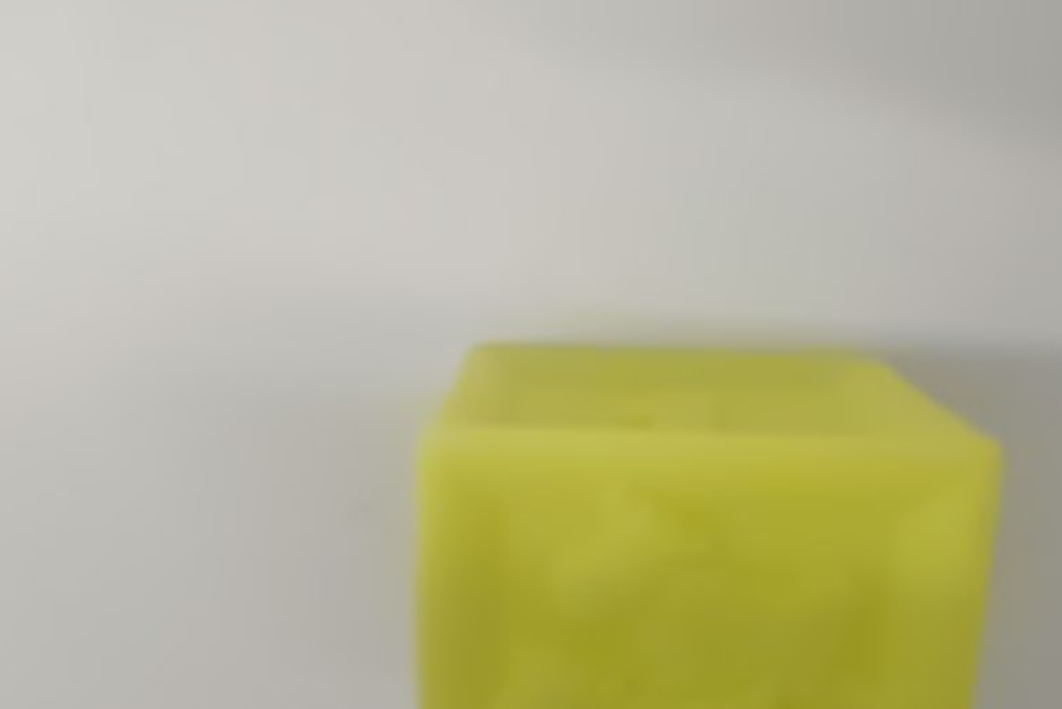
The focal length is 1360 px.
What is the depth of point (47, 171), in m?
0.169
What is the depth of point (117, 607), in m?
0.184
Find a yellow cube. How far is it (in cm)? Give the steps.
Pixel: (707, 564)
Edges: (421, 645), (976, 654)
Span in the image = √((976 − 421)² + (654 − 645)²) = 555 px
Physical span ≈ 5.4 cm
Depth = focal length × physical span / span in the image = 1360 × 5.4 / 555 = 13.2 cm
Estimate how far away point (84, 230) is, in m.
0.171
